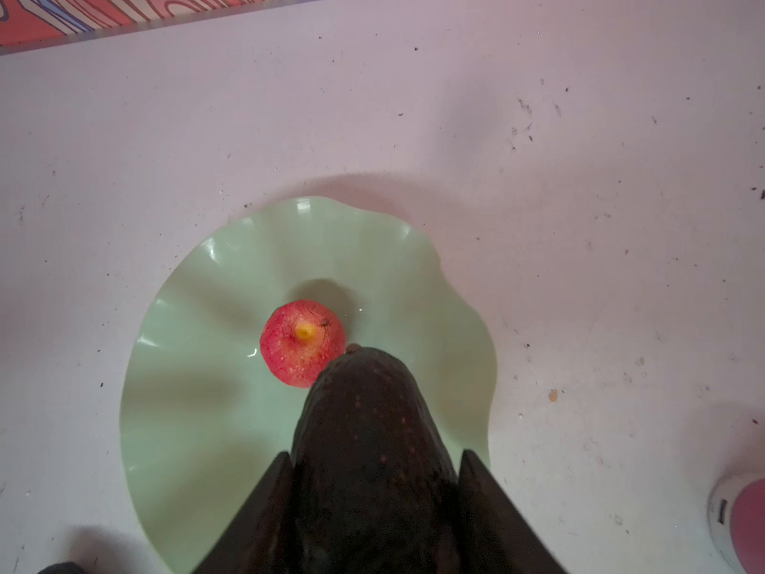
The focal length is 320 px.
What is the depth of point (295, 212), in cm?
21.6
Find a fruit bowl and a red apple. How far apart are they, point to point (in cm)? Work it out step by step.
Fruit bowl: at (209, 411), depth ~ 23.0 cm
Red apple: at (301, 341), depth ~ 20.7 cm
Gap in the image plane ~ 8.7 cm
Depth gap = 23.0 - 20.7 = 2.3 cm
Distance = sqrt(gap in the image plane**2 + depth gap**2) = sqrt(8.7**2 + 2.3**2) = 9.0 cm
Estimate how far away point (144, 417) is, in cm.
20.2
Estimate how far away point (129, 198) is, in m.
0.314
